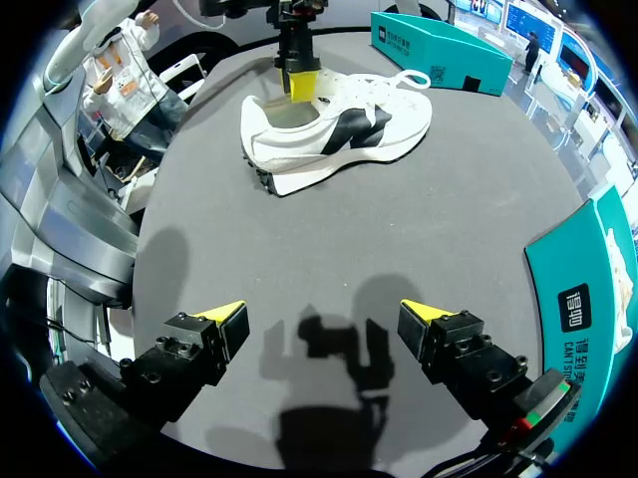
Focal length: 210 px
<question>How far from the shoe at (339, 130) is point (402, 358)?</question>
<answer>25.3 cm</answer>
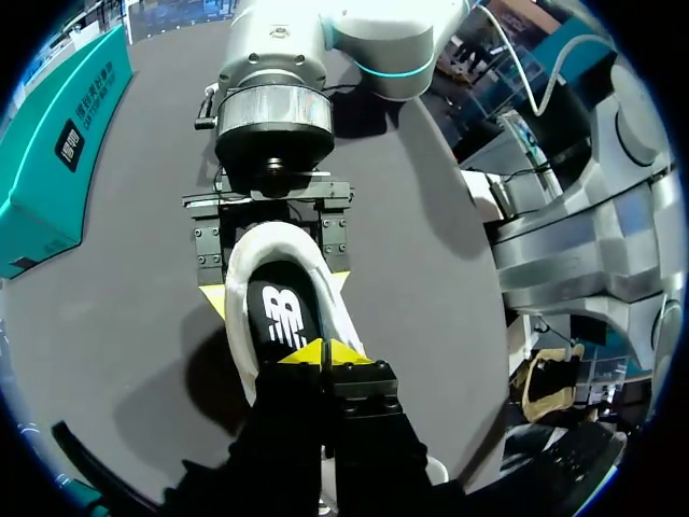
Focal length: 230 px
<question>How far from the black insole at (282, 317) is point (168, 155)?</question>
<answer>24.3 cm</answer>
